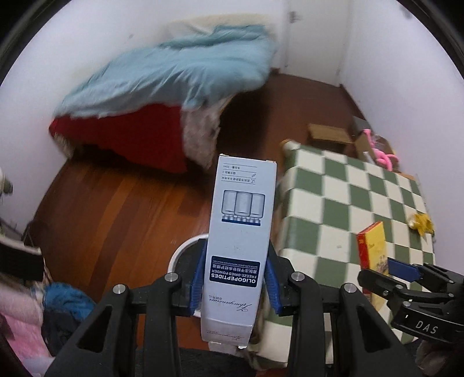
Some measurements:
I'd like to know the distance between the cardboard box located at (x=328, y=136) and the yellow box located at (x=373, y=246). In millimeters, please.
~940 mm
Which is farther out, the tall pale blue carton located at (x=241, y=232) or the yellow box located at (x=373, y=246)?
the yellow box
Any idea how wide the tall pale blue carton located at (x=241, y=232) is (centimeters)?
~3.5 cm
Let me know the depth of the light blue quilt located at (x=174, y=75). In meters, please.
~0.513 m
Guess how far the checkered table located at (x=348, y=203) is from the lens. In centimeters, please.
~38.5 cm
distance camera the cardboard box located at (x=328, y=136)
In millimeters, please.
~888 mm
